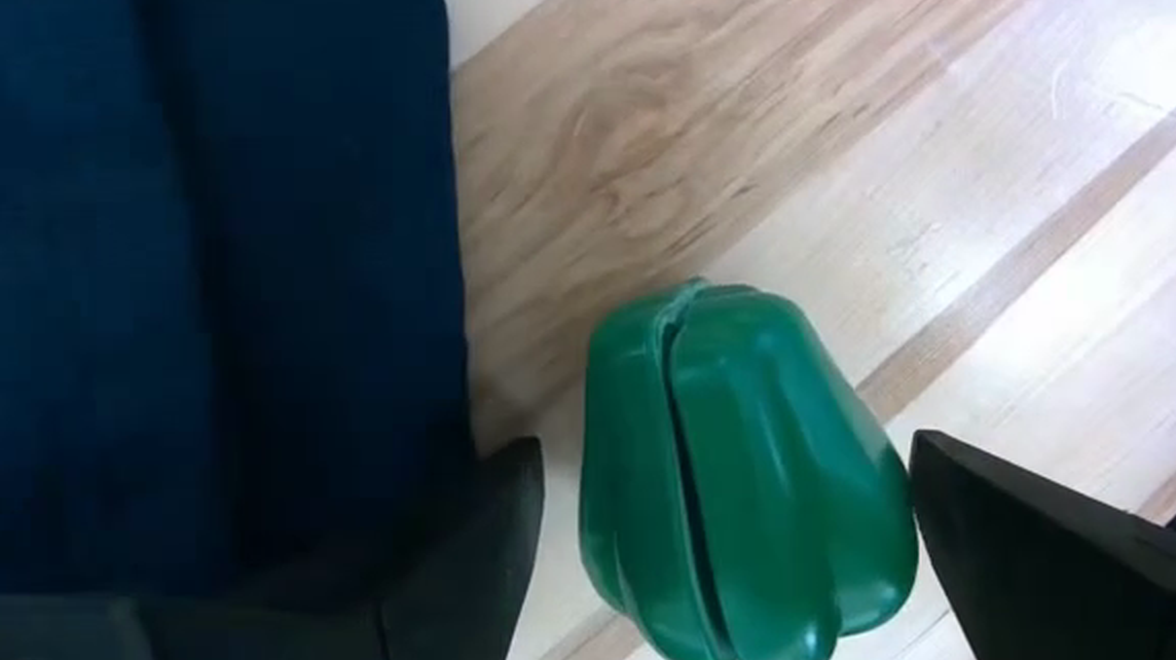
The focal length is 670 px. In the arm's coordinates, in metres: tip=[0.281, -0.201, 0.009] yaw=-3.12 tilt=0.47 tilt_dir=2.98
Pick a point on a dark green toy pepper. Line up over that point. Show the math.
Dark green toy pepper: at (743, 494)
Spot straight below the gripper: (723, 464)
Gap right in the image ≈ -0.007 m (measured parallel to the ground, though from here the point appears right of the landing spot)
Gap up in the image ≈ 0.008 m (measured parallel to the ground, though from here the point appears below the landing spot)
Image right, in the arm's axes = (cos(yaw), sin(yaw)) = (cos(-3.12), sin(-3.12)) = (-1.000, -0.022)
Image up, in the arm's axes = (-sin(yaw), cos(yaw)) = (0.022, -1.000)
Move = gap right * image right + gap up * image up = -0.007 * (-1.000, -0.022) + 0.008 * (0.022, -1.000) = (0.007, -0.008) m
Target = tip + move = (0.281, -0.201) + (0.007, -0.008) = (0.288, -0.209) m
Length of the move = sqrt(0.007^2 + (-0.008)^2) = 0.011 m
Lined up before the move (within 0.02 m)? 0.011 < 0.02, so yes
